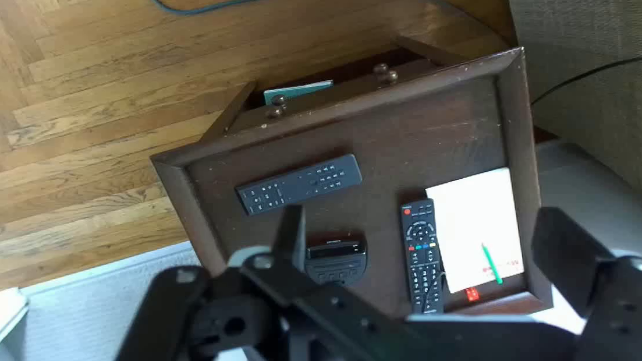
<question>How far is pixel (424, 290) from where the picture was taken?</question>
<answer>26.4 in.</answer>
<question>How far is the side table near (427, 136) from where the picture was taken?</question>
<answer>23.8 in.</answer>
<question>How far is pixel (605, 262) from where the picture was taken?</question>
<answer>4.7 in.</answer>
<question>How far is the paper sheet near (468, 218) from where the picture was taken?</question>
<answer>25.4 in.</answer>
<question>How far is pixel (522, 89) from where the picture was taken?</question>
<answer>21.8 in.</answer>
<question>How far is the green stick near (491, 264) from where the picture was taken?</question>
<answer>26.4 in.</answer>
